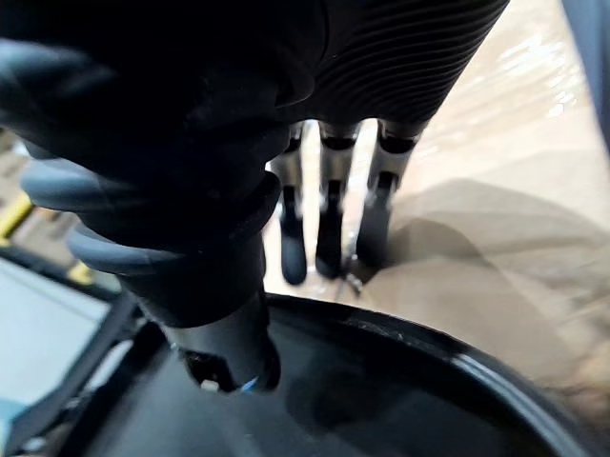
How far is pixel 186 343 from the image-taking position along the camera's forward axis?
91 mm

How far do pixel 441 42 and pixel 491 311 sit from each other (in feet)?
0.58

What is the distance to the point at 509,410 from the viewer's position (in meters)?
0.08

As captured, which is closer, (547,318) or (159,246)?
(159,246)

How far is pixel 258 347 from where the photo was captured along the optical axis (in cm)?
10.3

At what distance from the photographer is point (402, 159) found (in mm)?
121

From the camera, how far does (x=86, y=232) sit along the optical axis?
2.46 inches

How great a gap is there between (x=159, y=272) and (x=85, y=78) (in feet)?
0.14

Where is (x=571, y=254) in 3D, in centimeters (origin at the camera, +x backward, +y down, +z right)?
(-16.8, 0.7, 15.9)

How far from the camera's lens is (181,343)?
91mm

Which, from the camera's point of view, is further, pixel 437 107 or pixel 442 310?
pixel 442 310

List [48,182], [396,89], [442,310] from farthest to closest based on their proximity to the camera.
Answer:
[442,310] > [396,89] > [48,182]

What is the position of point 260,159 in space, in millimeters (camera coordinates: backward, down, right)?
(-61, -18, -8)

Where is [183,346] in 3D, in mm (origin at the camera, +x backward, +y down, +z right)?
(-92, 33, -37)

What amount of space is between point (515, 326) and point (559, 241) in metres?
0.06

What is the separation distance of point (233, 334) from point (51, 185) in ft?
0.20

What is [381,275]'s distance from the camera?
19.4 centimetres

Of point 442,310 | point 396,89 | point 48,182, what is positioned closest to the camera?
point 48,182

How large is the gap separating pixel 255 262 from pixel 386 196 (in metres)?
0.08

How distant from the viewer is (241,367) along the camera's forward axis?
0.10 metres

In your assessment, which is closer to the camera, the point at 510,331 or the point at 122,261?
the point at 122,261

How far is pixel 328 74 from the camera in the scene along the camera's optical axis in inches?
2.61

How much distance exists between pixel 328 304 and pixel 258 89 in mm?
95
